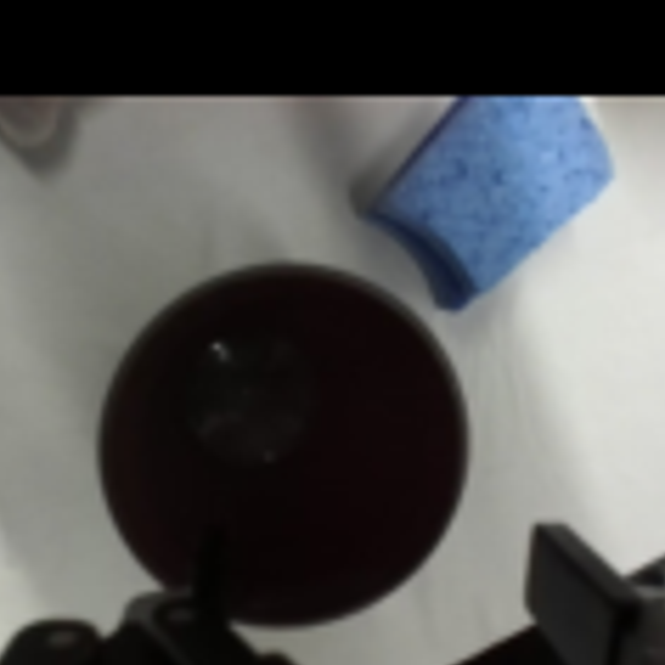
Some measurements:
Query: Quick one: point 126,245 or point 617,273, which is farther out from the camera?
Result: point 617,273
Query: Compute the depth of the blue block @ 493,188 in camera coordinates.
Result: That's 10.6 in.
